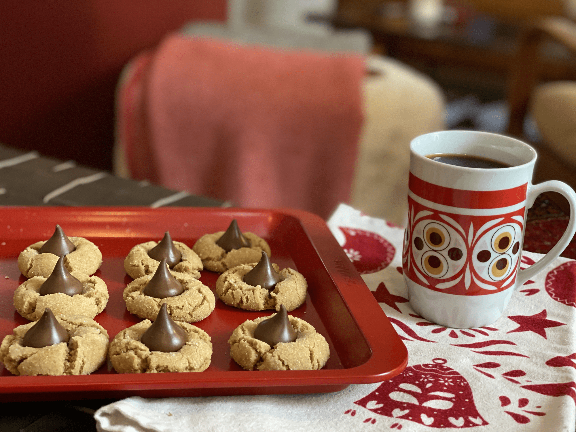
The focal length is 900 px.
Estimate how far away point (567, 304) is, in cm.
60.3
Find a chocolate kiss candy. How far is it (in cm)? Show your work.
Position in the image: (164, 333)
Edges: (156, 316), (173, 351)
Size in pixels = √((173 − 156)² + (351 − 316)²) = 39 px
Actual size ≈ 2.2 cm
Depth = focal length × actual size ÷ size in pixels = 900 × 2.2 ÷ 39 = 50.8 cm
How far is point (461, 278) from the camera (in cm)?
55.4
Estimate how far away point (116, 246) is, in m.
0.664
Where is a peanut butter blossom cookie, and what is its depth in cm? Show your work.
Position in the image: (161, 346)
Edges: (109, 350), (210, 344)
Size in pixels = √((210 − 109)² + (350 − 344)²) = 101 px
Actual size ≈ 5.7 cm
Depth = focal length × actual size ÷ size in pixels = 900 × 5.7 ÷ 101 = 50.8 cm
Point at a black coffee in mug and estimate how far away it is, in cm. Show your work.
Position in the image: (467, 160)
Edges: (426, 156), (511, 165)
Size in pixels = √((511 − 426)² + (165 − 156)²) = 85 px
Actual size ≈ 5.5 cm
Depth = focal length × actual size ÷ size in pixels = 900 × 5.5 ÷ 85 = 58.2 cm
